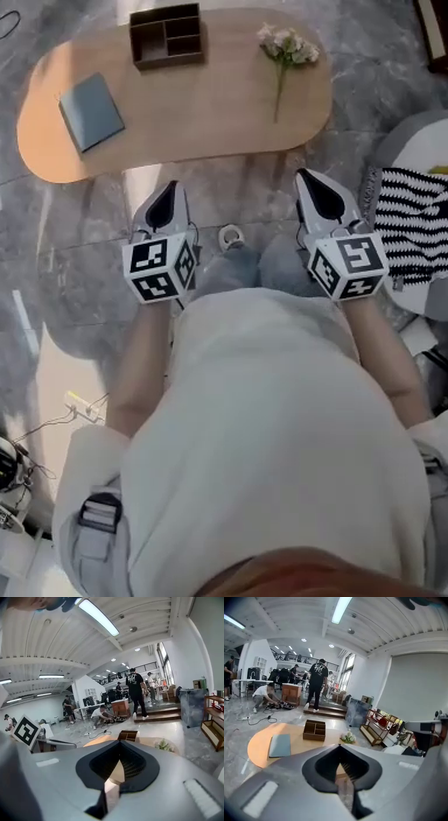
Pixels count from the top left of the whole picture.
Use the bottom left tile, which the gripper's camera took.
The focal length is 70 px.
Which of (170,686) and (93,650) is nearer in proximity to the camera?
(93,650)

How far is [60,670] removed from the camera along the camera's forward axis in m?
2.62

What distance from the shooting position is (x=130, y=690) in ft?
5.88

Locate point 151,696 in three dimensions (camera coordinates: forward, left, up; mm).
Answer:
(3011, -1946, 641)

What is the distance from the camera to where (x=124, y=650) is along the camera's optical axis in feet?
6.46

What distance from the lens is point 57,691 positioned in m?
4.58

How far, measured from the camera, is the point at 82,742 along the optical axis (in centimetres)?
170.7

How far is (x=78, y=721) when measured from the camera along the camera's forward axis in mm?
3931

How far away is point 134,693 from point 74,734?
8.145 ft

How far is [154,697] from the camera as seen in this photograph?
294.4 cm

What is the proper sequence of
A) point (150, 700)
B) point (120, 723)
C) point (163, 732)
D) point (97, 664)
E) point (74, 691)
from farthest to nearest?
point (74, 691) > point (150, 700) > point (97, 664) > point (120, 723) > point (163, 732)

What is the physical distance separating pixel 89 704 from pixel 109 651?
3.03 m

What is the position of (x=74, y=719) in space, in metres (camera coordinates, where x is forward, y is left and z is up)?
(4.317, 2.541, -0.690)

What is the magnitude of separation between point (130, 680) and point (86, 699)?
3.19 meters

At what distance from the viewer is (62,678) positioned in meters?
3.42

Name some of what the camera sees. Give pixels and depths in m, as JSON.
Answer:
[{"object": "box", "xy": [128, 736], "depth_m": 0.640}]

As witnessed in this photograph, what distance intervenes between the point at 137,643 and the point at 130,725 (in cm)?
278.5

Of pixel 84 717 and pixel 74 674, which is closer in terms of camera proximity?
pixel 74 674
